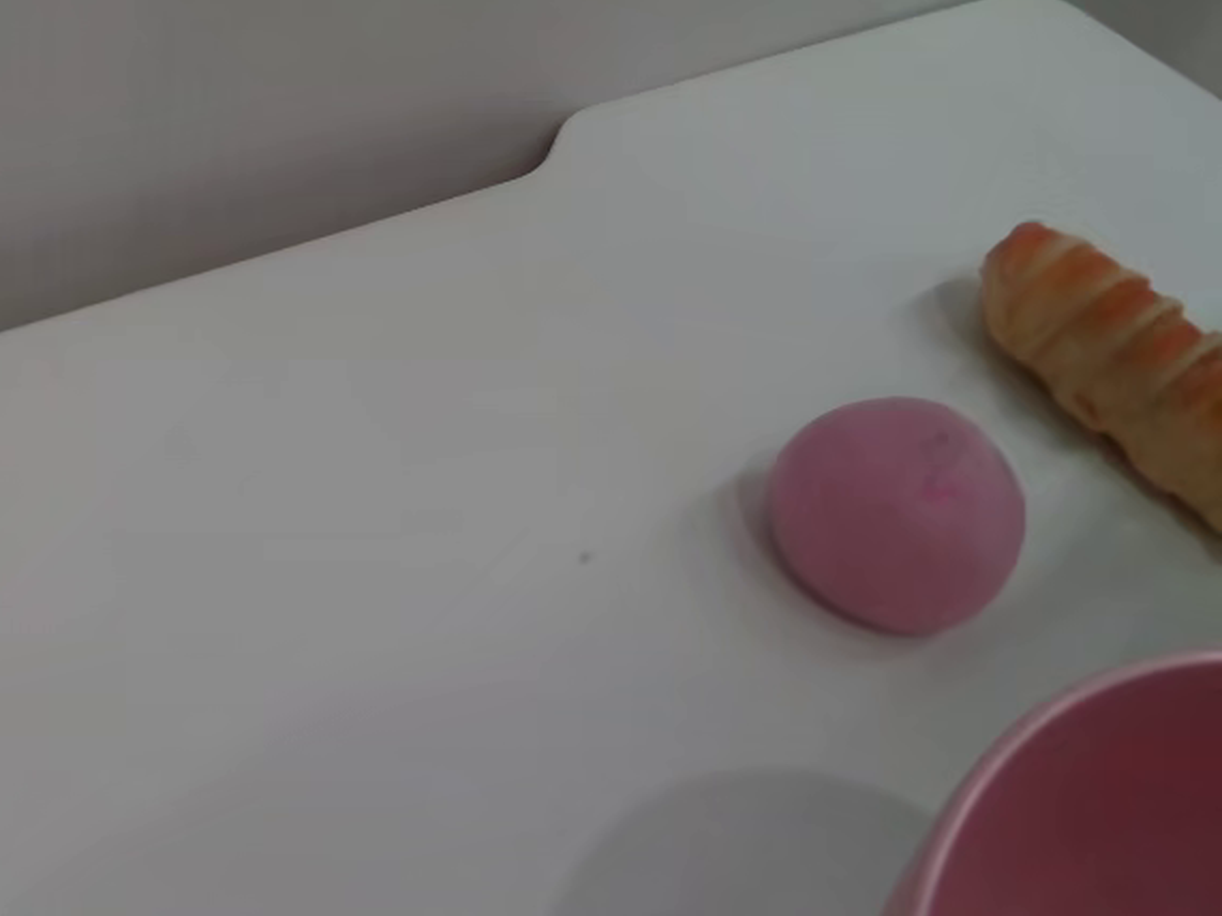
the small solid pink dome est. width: 6.4 centimeters.
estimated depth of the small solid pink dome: 32.5 centimeters.
